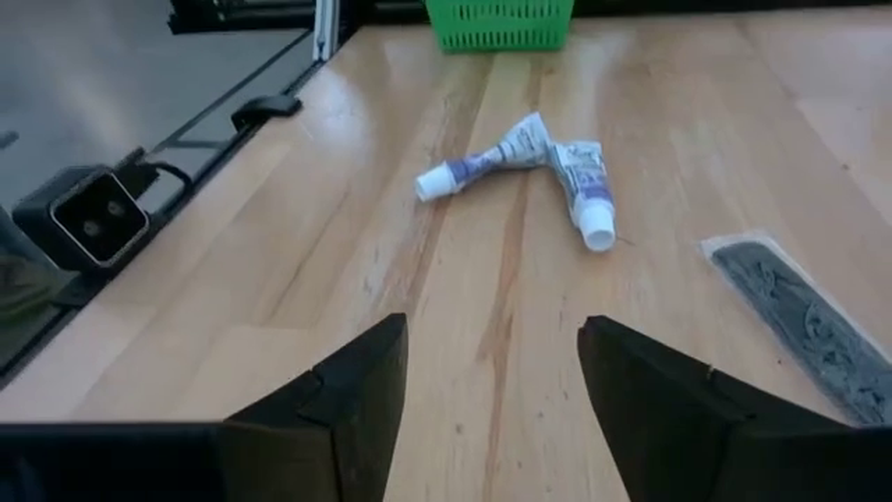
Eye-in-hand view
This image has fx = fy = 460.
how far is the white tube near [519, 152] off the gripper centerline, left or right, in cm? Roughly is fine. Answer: 3 centimetres right
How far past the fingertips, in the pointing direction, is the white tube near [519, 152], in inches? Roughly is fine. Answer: about 8 inches
